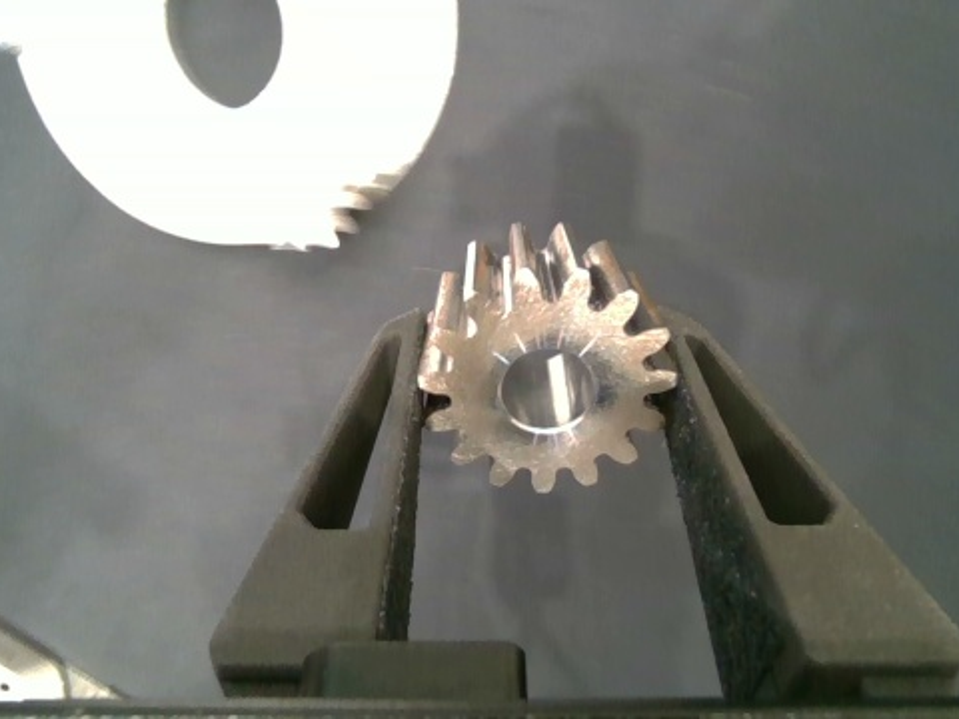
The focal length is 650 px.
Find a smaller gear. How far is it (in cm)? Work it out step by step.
Position in the image: (542, 384)
Opposite edges: (440, 430), (638, 292)
Span in the image = √((638 − 440)² + (430 − 292)²) = 241 px
Actual span ≈ 4.1 cm
Depth = focal length × actual span / span in the image = 650 × 4.1 / 241 = 11.1 cm
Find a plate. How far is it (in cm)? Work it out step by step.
Position in the image: (352, 138)
Opposite edges: (44, 124), (434, 124)
Span in the image = 434 − 44 = 390 px
Actual span ≈ 13.7 cm
Depth = focal length × actual span / span in the image = 650 × 13.7 / 390 = 22.8 cm
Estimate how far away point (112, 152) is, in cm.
22.3
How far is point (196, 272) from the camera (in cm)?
23.8
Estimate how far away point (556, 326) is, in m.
0.099
